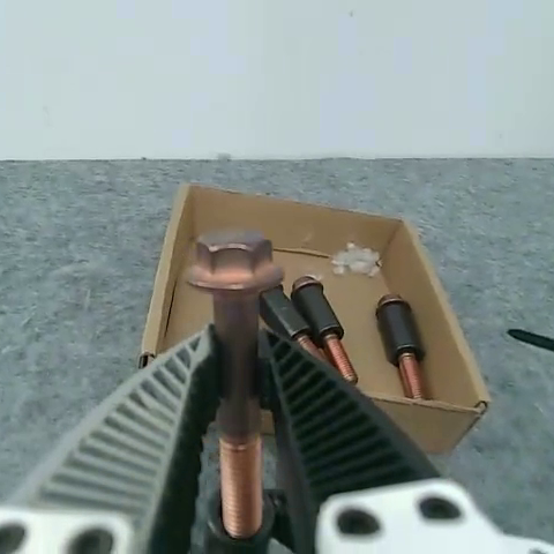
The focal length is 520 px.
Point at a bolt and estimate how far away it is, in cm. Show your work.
Location: (307, 294)
Endpoints: (313, 337), (339, 324)
Apparent size = sqrt((339 - 313)^2 + (337 - 324)^2) = 29 px
True size ≈ 1.7 cm
Distance from the camera = focal length * true size / apparent size = 520 * 1.7 / 29 = 30.5 cm
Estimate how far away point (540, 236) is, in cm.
45.7
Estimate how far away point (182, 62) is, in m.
0.401
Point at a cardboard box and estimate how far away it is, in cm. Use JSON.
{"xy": [307, 233], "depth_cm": 35.2}
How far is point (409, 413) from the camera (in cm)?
22.9
